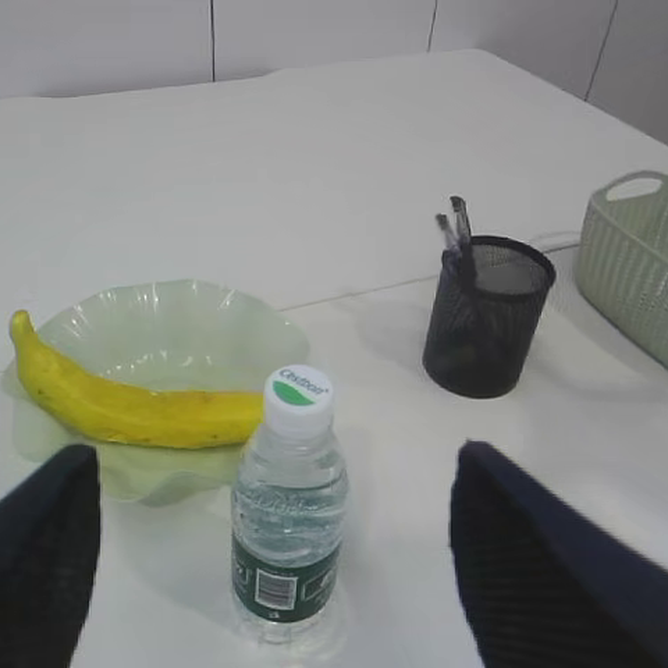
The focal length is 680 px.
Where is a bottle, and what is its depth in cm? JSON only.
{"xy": [290, 517], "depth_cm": 32.8}
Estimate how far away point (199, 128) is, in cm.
97.5
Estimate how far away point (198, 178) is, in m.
0.853
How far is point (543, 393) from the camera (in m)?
0.565
